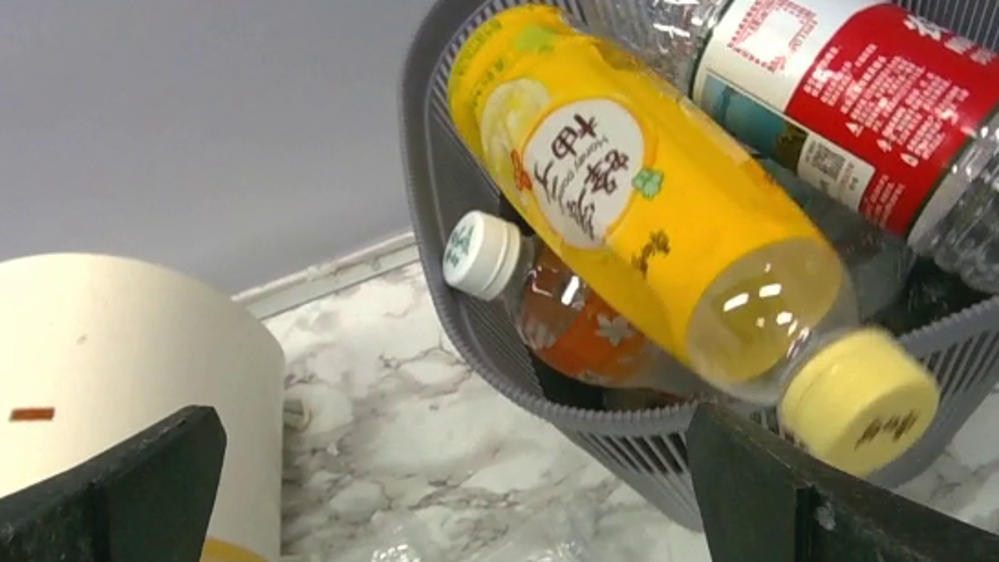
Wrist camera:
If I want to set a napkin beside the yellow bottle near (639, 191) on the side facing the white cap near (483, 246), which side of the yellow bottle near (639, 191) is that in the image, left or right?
left
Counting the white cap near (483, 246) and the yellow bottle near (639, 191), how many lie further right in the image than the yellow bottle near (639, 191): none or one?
none
